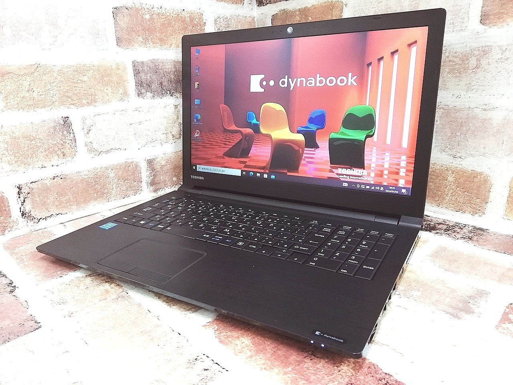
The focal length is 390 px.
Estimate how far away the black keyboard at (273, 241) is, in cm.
47.9
